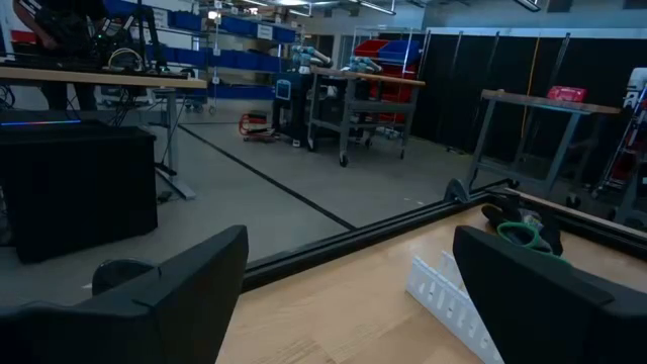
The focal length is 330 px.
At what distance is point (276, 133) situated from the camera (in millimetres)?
4157

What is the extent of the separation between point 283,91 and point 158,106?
167.3cm

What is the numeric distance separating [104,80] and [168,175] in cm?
88.2

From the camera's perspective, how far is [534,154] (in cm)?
320.4

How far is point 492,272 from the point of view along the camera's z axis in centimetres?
8.7

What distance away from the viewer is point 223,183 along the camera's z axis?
8.639 feet

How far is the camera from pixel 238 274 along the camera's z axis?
3.87 inches

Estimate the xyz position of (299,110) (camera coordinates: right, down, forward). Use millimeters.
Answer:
(-303, -871, 3845)

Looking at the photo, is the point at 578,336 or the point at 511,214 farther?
the point at 511,214

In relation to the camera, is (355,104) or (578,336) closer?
(578,336)

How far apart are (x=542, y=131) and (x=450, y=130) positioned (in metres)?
1.153

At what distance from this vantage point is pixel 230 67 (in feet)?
15.912

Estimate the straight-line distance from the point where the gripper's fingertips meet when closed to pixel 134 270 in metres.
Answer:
0.286

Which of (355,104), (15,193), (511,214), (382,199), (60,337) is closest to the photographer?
(60,337)

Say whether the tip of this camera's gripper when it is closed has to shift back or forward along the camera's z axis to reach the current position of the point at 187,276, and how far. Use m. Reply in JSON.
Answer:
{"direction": "back", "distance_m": 0.040}

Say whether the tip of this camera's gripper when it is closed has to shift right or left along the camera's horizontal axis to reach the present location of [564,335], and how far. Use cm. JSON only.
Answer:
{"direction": "right", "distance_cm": 3.9}

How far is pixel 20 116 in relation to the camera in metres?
1.798

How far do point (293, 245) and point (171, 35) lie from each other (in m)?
3.994

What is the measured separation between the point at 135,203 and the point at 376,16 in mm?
4946

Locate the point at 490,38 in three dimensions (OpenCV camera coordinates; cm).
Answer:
(190.0, -168.0, 373.4)

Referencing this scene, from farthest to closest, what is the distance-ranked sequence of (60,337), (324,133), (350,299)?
(324,133) > (350,299) > (60,337)

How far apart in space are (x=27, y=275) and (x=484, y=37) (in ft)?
14.708

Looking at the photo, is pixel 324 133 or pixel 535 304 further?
pixel 324 133

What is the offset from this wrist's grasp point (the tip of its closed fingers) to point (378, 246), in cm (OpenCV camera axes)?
(7.0, 7.4, 38.7)

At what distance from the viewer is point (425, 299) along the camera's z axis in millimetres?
380

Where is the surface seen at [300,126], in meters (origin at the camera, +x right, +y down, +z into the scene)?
(-0.296, -0.692, 3.906)

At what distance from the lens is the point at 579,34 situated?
3.109m
